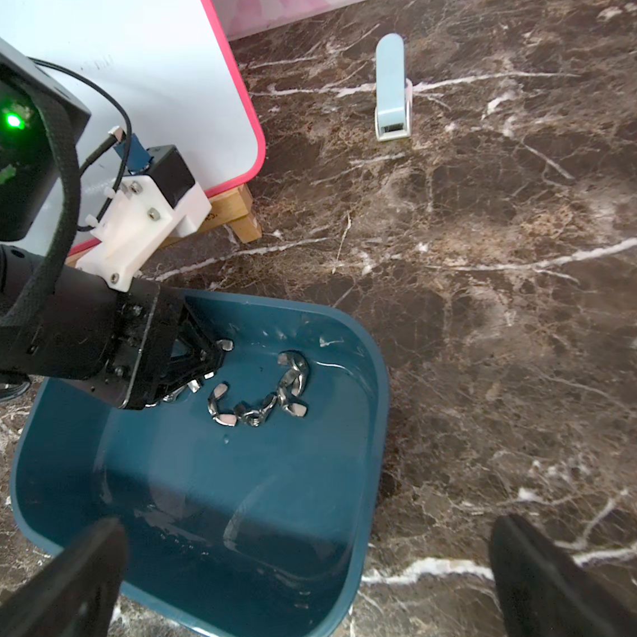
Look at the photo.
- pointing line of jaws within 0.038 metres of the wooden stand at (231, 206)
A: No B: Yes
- A
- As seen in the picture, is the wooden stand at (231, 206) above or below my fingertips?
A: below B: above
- B
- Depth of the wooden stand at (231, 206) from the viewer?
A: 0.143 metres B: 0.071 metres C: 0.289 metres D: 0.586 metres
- C
